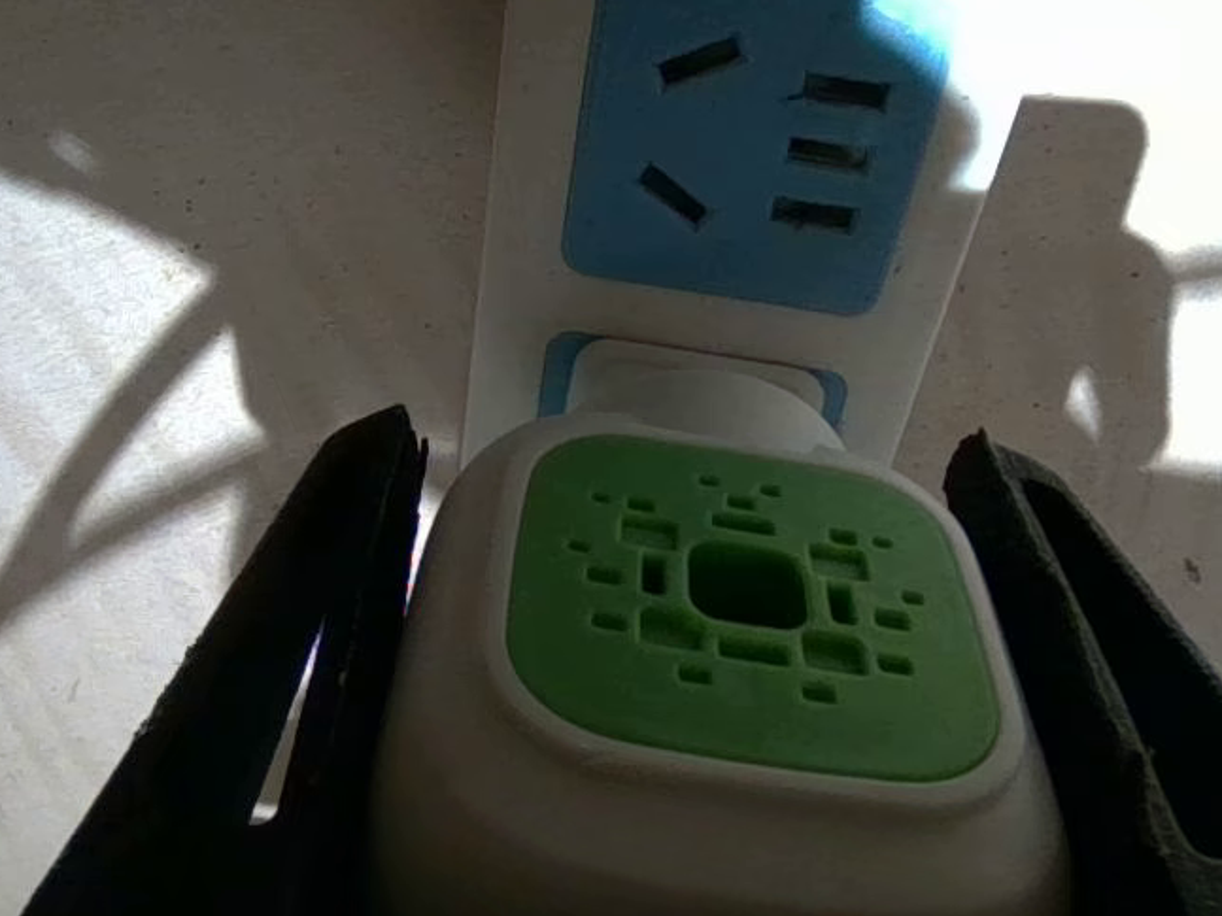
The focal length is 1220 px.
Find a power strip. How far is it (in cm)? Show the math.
Pixel: (748, 127)
Edges: (495, 134), (992, 151)
Span in the image = sqrt((992 - 495)^2 + (151 - 134)^2) = 497 px
Real span ≈ 5.0 cm
Distance from the camera = focal length * real span / span in the image = 1220 * 5.0 / 497 = 12.3 cm
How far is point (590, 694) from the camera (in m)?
0.08
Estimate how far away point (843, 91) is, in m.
0.12
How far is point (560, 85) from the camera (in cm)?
12.0
